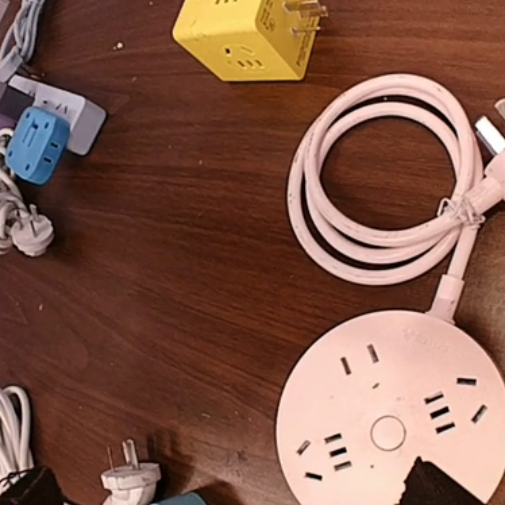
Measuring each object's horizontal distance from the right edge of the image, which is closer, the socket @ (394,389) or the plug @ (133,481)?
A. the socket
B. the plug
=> A.
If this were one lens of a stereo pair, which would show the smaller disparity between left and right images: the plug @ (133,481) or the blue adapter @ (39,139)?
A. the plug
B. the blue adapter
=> B.
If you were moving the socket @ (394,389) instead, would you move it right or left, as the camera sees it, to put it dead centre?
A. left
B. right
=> A.
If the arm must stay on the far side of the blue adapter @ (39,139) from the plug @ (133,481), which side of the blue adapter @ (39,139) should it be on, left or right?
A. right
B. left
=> B.
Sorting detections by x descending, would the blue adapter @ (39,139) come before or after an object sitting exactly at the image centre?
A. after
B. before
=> A.
